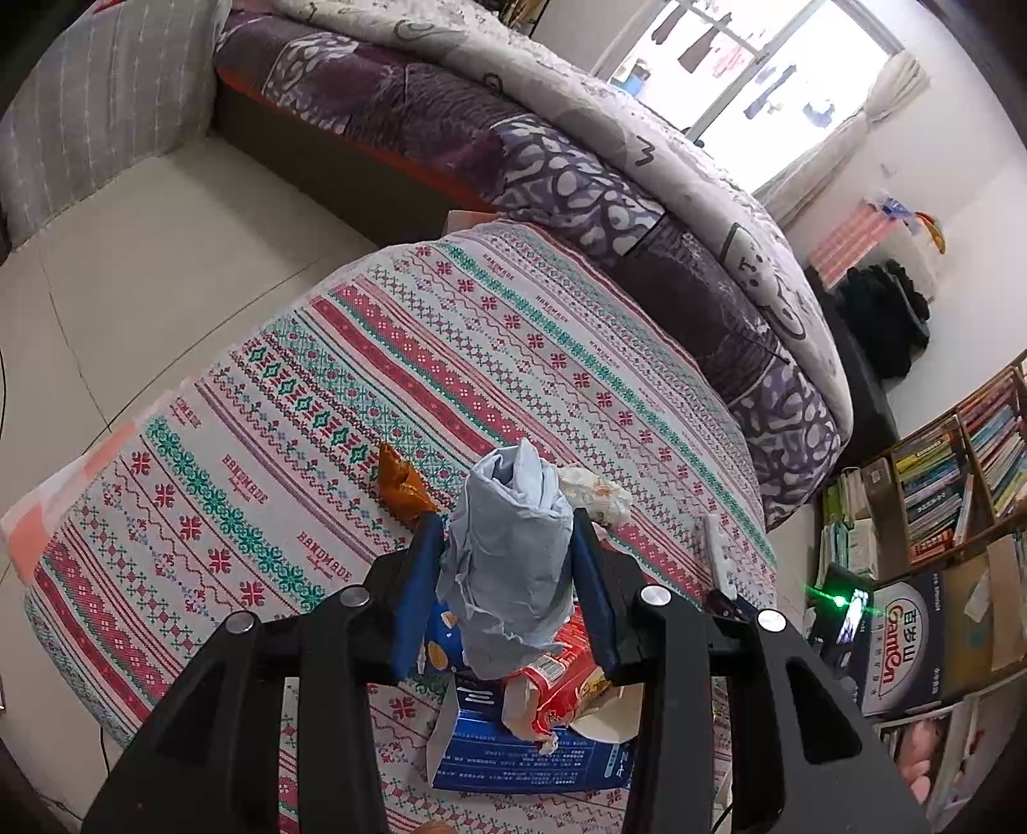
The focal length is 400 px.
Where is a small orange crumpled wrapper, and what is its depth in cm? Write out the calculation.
Position in the image: (402, 484)
Edge pixels: (378, 497), (418, 472)
Size in the image = √((418 − 378)² + (497 − 472)²) = 47 px
True size ≈ 3.1 cm
Depth = focal length × true size ÷ size in the image = 400 × 3.1 ÷ 47 = 26.4 cm
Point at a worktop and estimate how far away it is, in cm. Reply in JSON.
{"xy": [398, 358], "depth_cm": 30.1}
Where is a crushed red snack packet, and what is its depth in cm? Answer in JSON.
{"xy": [558, 690], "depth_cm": 16.9}
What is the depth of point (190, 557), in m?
0.173
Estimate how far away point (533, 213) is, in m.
0.486
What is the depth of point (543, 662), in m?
0.177
